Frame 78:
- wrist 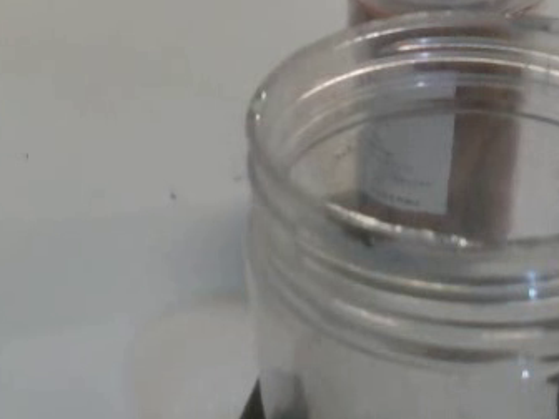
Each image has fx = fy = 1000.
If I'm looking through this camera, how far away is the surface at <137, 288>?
Relative to the camera, the surface at <137, 288> sits at a depth of 0.372 meters.
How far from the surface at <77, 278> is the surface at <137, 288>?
The estimated distance from the surface at <77, 278> to the surface at <137, 288> is 0.024 meters.
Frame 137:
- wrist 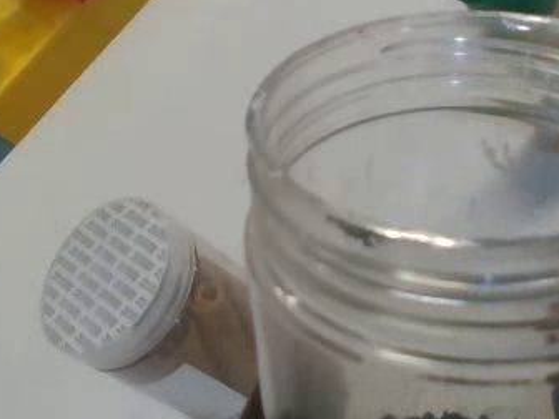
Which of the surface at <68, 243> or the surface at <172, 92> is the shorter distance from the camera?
Comparing the surface at <68, 243> and the surface at <172, 92>, the smaller distance from the camera belongs to the surface at <68, 243>.
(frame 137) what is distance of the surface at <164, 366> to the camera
The surface at <164, 366> lies at roughly 0.367 meters from the camera.
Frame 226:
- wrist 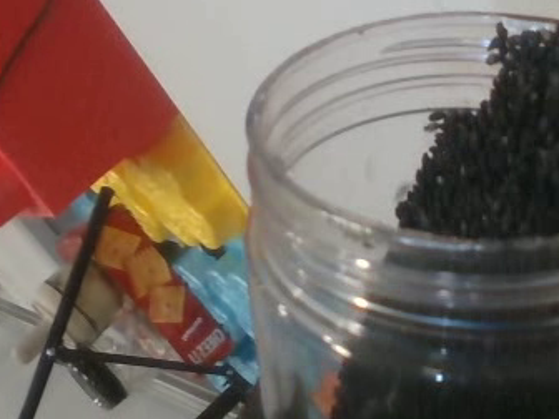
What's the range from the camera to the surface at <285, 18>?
The image puts the surface at <285, 18> at a depth of 0.470 meters.
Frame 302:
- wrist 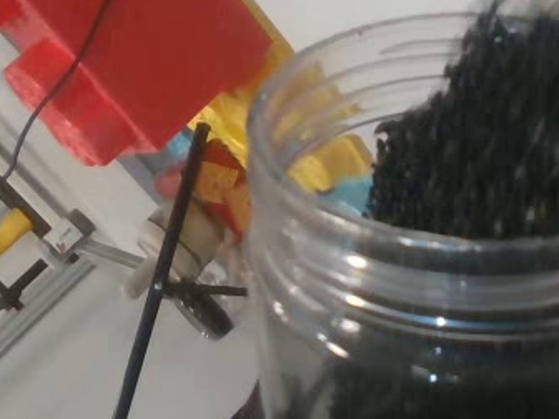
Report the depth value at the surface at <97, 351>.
From where the picture was taken, the surface at <97, 351> is about 2.388 meters away.
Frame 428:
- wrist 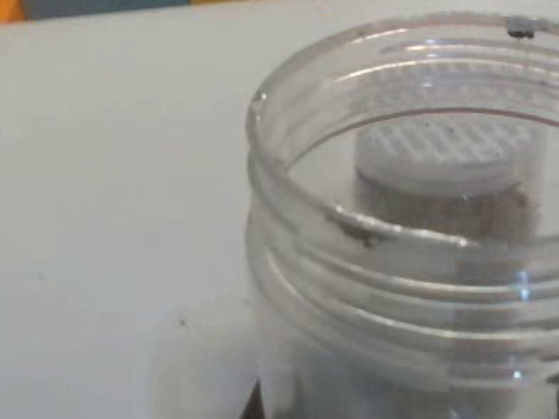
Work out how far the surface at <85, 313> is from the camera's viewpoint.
The z-distance from the camera to the surface at <85, 313> is 0.422 meters.
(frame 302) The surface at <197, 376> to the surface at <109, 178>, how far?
The 3D distance between the surface at <197, 376> and the surface at <109, 178> comes to 0.499 meters.
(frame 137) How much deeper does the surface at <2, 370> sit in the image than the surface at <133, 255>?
The extra depth of the surface at <2, 370> over the surface at <133, 255> is 0.209 meters.
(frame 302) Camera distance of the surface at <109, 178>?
From where the picture was taken, the surface at <109, 178> is about 1.467 meters away.
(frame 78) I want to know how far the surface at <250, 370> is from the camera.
From where the picture was taken, the surface at <250, 370> is about 0.337 meters away.
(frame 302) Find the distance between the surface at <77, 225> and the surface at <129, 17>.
The surface at <77, 225> and the surface at <129, 17> sit about 1.148 meters from each other.
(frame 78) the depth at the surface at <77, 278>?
The surface at <77, 278> lies at roughly 0.377 meters from the camera.
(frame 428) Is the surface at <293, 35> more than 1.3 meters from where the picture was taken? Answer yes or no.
No.
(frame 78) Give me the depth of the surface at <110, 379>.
The distance between the lens and the surface at <110, 379> is 0.336 meters.
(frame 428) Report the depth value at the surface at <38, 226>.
The range from the camera to the surface at <38, 226> is 0.471 meters.
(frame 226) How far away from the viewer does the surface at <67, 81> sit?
The camera is separated from the surface at <67, 81> by 0.849 meters.
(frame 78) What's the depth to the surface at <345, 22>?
Seen from the camera, the surface at <345, 22> lies at a depth of 0.523 meters.
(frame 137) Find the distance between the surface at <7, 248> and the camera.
The surface at <7, 248> lies at roughly 0.629 meters from the camera.
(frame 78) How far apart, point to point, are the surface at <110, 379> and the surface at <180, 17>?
Measured in 3D, the distance from the surface at <110, 379> to the surface at <180, 17> is 0.257 meters.
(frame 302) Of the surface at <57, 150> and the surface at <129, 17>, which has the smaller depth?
Out of the surface at <57, 150> and the surface at <129, 17>, closest to the camera is the surface at <129, 17>.
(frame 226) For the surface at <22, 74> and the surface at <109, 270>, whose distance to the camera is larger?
Comparing the surface at <22, 74> with the surface at <109, 270>, the object at greater depth is the surface at <109, 270>.
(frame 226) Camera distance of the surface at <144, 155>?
From where the picture was taken, the surface at <144, 155> is about 0.933 meters away.
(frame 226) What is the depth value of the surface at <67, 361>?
The surface at <67, 361> sits 1.063 meters from the camera.
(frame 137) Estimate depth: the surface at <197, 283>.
The distance between the lens and the surface at <197, 283> is 0.366 meters.
